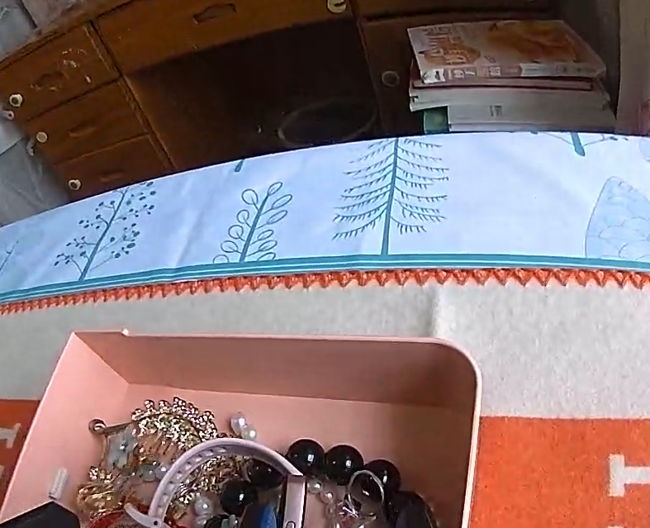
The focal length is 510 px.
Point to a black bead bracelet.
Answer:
(338, 463)

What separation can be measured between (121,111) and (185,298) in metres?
1.024

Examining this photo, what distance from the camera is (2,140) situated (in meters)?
1.210

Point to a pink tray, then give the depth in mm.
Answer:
(280, 355), 201 mm

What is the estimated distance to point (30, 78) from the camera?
1.062 meters

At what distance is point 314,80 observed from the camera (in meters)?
1.297

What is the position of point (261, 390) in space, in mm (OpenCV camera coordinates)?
(-29, 56, 223)

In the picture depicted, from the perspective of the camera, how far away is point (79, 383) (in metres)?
0.218

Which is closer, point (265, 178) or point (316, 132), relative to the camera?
point (265, 178)

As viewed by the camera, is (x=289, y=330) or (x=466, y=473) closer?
(x=466, y=473)

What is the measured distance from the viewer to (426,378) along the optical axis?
0.616 feet

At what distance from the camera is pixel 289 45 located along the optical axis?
109.2cm

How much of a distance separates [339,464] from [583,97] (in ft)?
2.189

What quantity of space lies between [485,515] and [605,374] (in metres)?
0.083

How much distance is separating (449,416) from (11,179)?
4.823ft

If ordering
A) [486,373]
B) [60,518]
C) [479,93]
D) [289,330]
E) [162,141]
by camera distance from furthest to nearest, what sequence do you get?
[162,141] > [479,93] > [289,330] > [486,373] > [60,518]

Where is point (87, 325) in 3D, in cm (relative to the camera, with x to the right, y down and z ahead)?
(-15.2, 3.2, 30.2)

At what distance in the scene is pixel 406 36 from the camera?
92.8cm

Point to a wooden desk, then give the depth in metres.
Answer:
[230,21], 0.947 metres

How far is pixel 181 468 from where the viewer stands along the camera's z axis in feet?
0.555
